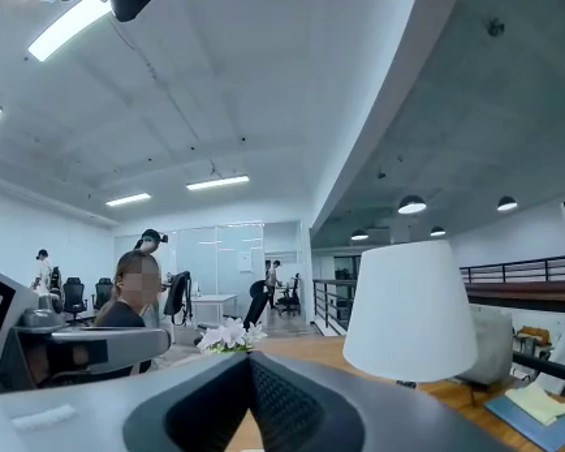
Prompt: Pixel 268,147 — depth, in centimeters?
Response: roughly 391.0 cm

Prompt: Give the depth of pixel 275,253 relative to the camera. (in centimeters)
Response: roughly 442.1 cm

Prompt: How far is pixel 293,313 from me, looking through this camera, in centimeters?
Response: roughly 455.2 cm

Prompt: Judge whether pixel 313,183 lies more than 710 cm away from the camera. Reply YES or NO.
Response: NO

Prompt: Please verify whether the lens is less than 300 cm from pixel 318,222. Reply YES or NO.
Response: NO

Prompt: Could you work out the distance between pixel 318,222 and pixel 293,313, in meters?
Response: roughly 2.318 m

